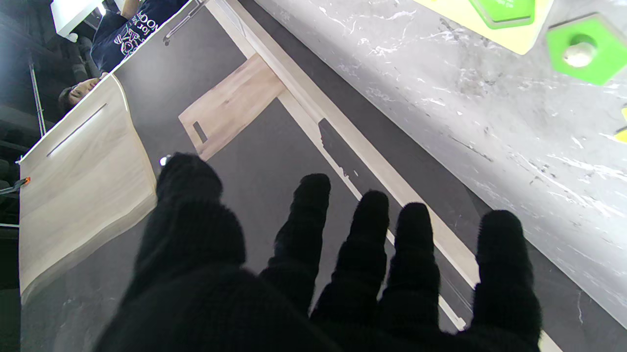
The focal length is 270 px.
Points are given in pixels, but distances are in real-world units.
Straight-line distance, the spot at pixel column 558, row 84 to the spot at pixel column 467, row 315: 38 centimetres.
Straight-line distance, the spot at pixel column 508, row 141 to the spot at pixel column 78, row 47: 357 centimetres.
Straight-line distance, the spot at pixel column 424, row 40 to the spot at pixel column 561, row 164: 16 centimetres.
Along the camera's viewing axis, the spot at pixel column 558, row 84 is 17 centimetres out.
Seen from the camera, the spot at pixel column 78, row 47 lies at a depth of 254 centimetres.
Measured from the camera, the farther of the spot at pixel column 566, row 229 and the spot at pixel column 467, row 315 is the spot at pixel column 467, row 315.
The scene depth at the spot at pixel column 508, row 141 is 26 centimetres.
In camera coordinates, the spot at pixel column 424, row 40 has a depth of 25 centimetres.
